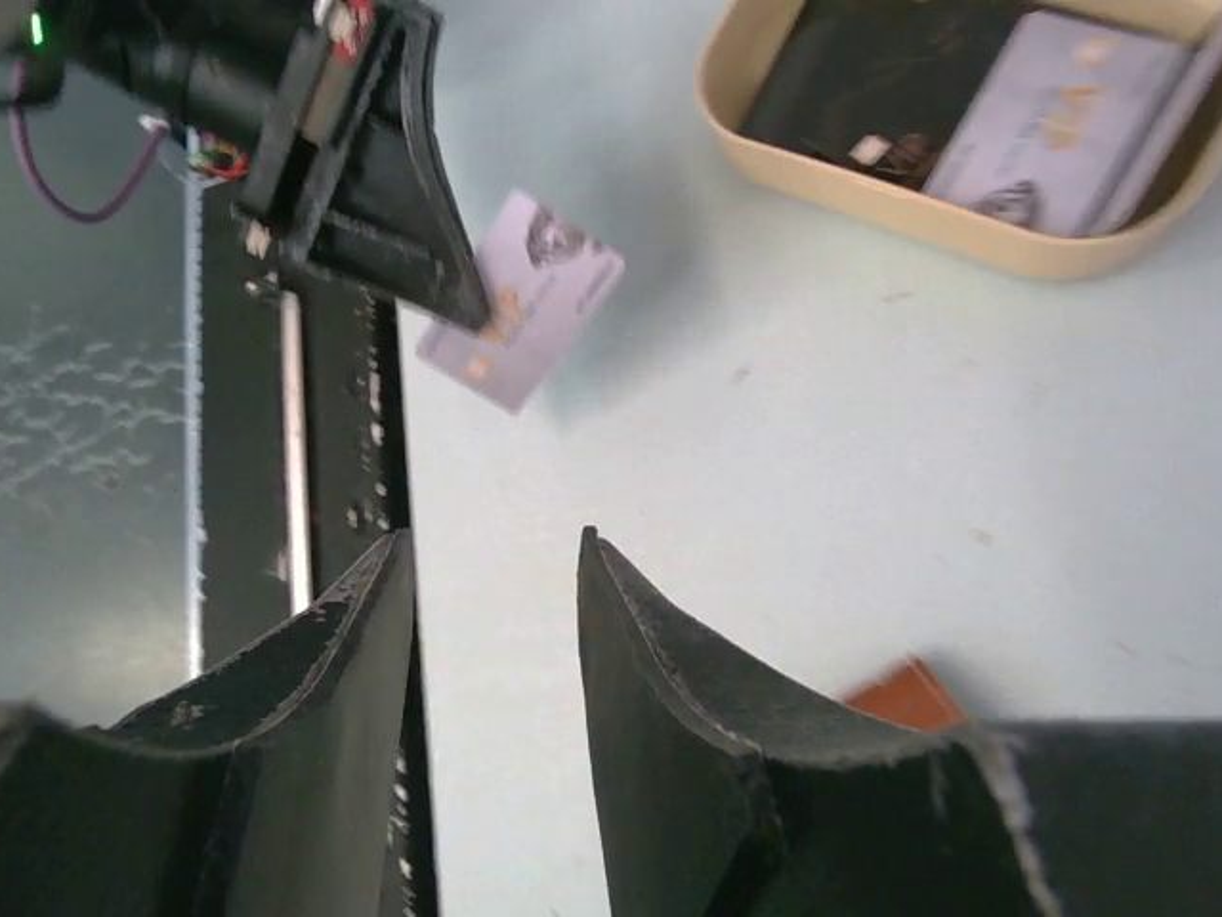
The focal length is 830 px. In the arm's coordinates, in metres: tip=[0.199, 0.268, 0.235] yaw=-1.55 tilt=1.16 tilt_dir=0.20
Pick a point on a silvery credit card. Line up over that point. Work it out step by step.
Silvery credit card: pixel (552, 272)
Going straight down, the gripper lands at: (693, 608)
Error right in the image: about -0.035 m
Error up in the image: about 0.128 m
Image right, in the arm's axes = (cos(yaw), sin(yaw)) = (cos(-1.55), sin(-1.55)) = (0.021, -1.000)
Image up, in the arm's axes = (-sin(yaw), cos(yaw)) = (1.000, 0.021)
Move = error right * image right + error up * image up = -0.035 * (0.021, -1.000) + 0.128 * (1.000, 0.021) = (0.127, 0.038) m
Target = tip + move = (0.199, 0.268) + (0.127, 0.038) = (0.326, 0.306) m
Length of the move = sqrt(0.127^2 + 0.038^2) = 0.133 m
Lined up already (within 0.02 m)? 0.133 >= 0.02, so no
